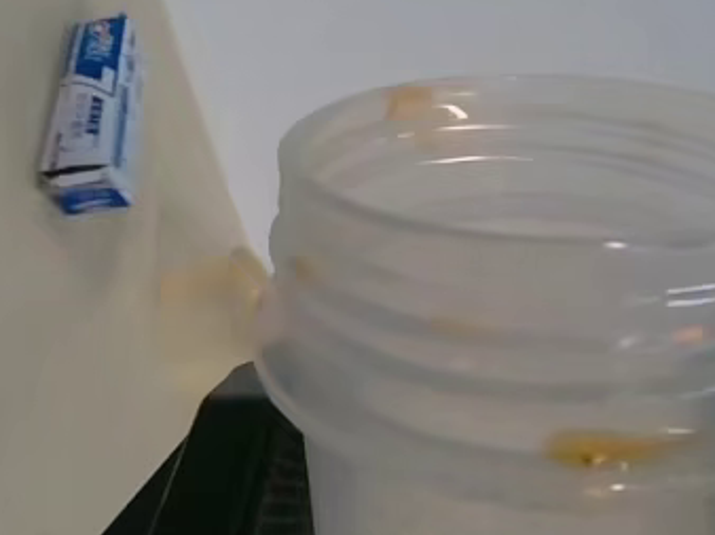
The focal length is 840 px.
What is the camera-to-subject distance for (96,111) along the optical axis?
1.576 ft

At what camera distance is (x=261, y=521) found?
0.065 metres

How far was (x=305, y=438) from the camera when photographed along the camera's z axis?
7.3 cm

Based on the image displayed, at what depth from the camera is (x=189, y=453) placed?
71 millimetres

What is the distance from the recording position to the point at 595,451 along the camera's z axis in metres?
0.065

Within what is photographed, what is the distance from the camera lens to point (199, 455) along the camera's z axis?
7.0cm

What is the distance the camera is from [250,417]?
0.240 ft
